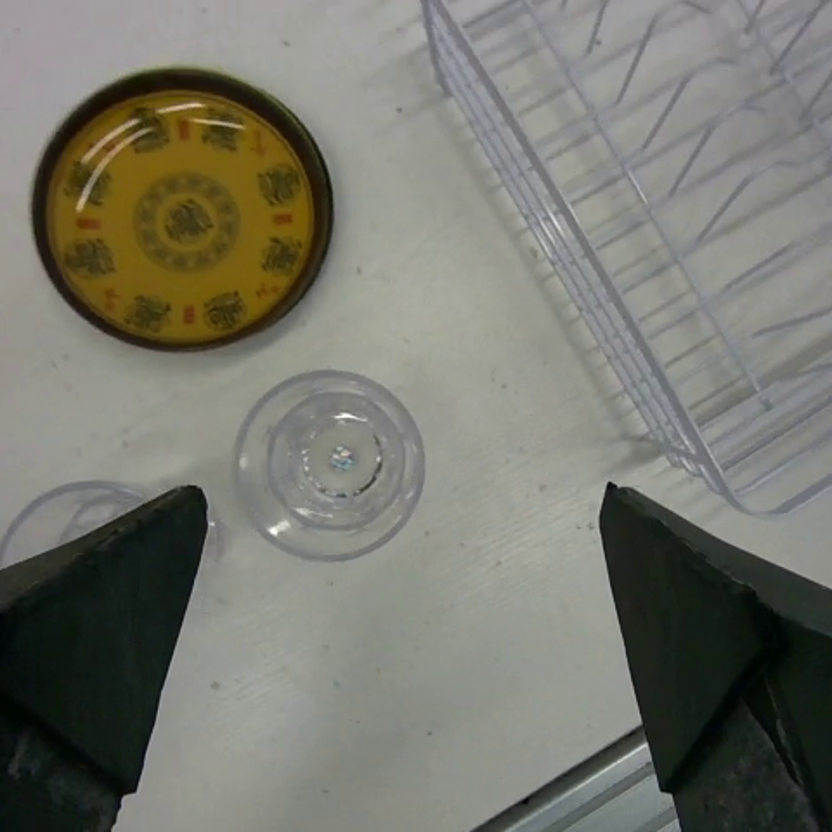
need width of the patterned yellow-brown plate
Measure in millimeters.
152 mm
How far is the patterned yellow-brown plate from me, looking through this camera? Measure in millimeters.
364 mm
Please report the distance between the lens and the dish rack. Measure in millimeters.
400 mm
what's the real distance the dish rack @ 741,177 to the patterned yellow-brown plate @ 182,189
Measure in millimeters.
322 mm
